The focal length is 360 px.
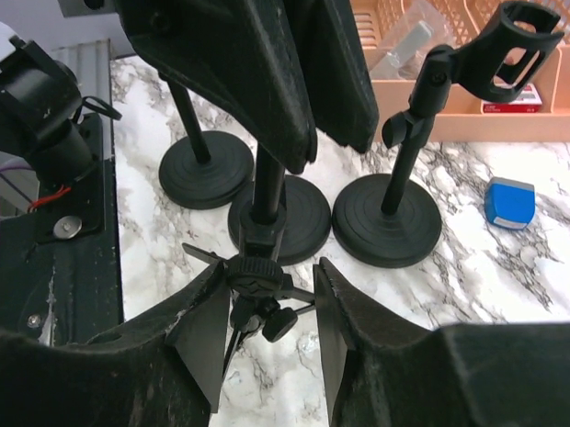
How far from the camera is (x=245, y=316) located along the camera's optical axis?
0.188 m

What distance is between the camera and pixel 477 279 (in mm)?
343

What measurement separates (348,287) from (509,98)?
0.192 meters

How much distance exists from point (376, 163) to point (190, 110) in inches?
8.66

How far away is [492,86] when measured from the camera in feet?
0.715

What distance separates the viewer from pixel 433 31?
35.0 centimetres

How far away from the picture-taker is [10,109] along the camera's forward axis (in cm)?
30.9

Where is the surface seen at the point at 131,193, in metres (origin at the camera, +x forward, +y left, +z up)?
(0.420, 0.178, 0.024)

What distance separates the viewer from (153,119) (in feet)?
1.613

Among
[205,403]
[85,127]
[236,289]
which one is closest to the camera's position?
[205,403]

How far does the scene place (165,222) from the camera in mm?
395

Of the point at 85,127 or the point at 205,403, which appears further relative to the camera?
the point at 85,127

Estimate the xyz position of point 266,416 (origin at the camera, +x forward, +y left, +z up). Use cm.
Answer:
(28.4, 1.5, -16.3)

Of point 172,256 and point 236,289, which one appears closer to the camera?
point 236,289

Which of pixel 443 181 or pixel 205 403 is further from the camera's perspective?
pixel 443 181

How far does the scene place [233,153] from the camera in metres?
0.423

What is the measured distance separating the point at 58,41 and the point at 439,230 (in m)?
0.648

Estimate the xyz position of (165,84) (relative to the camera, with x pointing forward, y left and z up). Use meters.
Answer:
(0.535, 0.178, 0.191)

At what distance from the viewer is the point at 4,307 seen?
1.117ft

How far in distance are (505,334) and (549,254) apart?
405 mm

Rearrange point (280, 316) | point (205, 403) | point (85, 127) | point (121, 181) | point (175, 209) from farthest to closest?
point (85, 127)
point (121, 181)
point (175, 209)
point (280, 316)
point (205, 403)

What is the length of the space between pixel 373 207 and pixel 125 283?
26.0 centimetres

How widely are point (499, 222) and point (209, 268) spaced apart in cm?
34.5
